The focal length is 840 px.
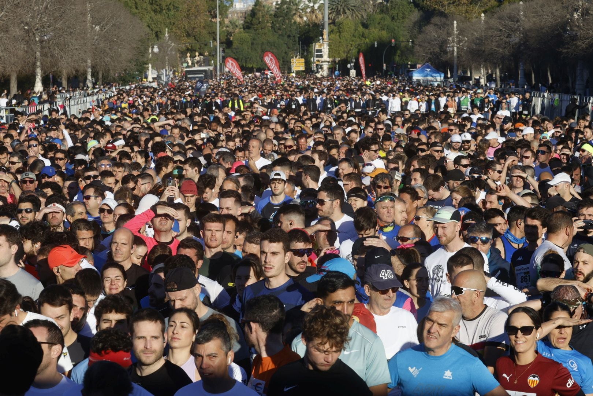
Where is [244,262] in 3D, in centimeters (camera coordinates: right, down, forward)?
(-41, 51, 661)

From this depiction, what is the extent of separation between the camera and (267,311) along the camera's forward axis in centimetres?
508

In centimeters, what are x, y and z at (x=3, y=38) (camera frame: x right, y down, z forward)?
(-1216, -663, 3478)

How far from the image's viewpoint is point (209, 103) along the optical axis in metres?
31.0

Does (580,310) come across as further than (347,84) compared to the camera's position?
No

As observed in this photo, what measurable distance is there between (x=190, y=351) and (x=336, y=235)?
2872 millimetres

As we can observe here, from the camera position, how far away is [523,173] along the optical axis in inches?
393

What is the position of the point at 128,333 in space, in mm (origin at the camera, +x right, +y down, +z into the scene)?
(-1123, 901, 5590)

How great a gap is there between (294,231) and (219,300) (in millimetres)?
822

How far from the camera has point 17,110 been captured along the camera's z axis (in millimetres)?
27844

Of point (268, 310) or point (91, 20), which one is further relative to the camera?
point (91, 20)

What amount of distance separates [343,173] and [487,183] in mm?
1902

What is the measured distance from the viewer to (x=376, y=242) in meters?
6.90

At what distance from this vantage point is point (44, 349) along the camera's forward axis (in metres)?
4.73

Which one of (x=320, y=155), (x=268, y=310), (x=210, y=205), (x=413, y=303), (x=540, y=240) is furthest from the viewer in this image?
(x=320, y=155)

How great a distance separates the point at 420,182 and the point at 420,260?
350cm

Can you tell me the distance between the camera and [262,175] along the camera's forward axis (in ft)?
39.4

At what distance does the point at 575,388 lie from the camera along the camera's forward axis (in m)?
4.87

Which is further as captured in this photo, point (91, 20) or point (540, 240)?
point (91, 20)

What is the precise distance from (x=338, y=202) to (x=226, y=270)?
1734 mm

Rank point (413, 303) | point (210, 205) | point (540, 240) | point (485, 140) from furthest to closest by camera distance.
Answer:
point (485, 140), point (210, 205), point (540, 240), point (413, 303)

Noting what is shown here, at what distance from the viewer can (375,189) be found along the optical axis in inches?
392

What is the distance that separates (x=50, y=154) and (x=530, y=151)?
8.14 m
